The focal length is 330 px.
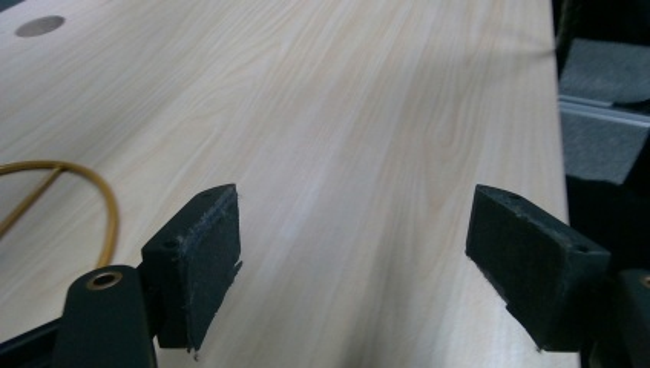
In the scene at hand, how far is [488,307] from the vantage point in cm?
15.3

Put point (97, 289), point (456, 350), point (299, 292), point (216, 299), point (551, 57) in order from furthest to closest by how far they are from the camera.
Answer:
1. point (551, 57)
2. point (299, 292)
3. point (456, 350)
4. point (216, 299)
5. point (97, 289)

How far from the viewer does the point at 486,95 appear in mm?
249

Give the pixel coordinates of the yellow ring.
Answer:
[94,201]

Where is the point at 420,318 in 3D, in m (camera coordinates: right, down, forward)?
(0.045, 0.062, 0.151)

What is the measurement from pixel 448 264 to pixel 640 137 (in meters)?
1.373

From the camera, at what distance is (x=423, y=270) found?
6.52 inches

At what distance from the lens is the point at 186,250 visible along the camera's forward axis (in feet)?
0.223

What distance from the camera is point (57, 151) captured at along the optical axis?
0.776 ft

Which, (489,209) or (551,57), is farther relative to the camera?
(551,57)

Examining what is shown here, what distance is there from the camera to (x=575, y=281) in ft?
0.218

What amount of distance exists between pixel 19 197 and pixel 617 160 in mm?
1401

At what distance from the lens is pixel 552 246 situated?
0.228ft

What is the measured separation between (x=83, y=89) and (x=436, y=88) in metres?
0.296

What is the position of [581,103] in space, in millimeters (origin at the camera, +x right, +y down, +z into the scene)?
(957, -296, 1218)

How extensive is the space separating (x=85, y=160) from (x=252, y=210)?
133 mm

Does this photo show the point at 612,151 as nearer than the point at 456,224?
No

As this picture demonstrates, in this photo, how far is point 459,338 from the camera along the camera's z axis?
5.71 inches
